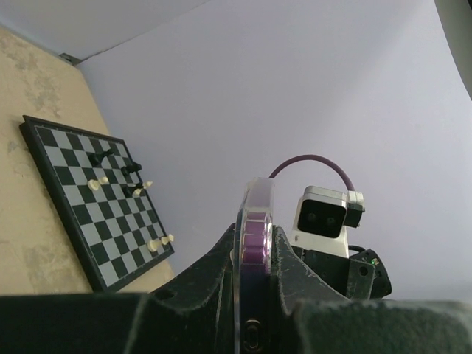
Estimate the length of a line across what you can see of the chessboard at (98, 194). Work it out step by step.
Actual span ≈ 31.2 cm
Edges: (68, 127), (136, 277)
Span in the image = √((136 − 68)² + (277 − 127)²) = 165 px
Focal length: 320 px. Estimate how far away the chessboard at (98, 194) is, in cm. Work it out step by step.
Distance = focal length × actual span / span in the image = 320 × 31.2 / 165 = 60.5 cm
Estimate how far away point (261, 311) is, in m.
0.093
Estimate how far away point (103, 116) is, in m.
0.822
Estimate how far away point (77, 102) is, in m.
0.711
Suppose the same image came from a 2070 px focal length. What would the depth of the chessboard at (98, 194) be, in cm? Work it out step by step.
Distance = focal length × actual span / span in the image = 2070 × 31.2 / 165 = 391.4 cm
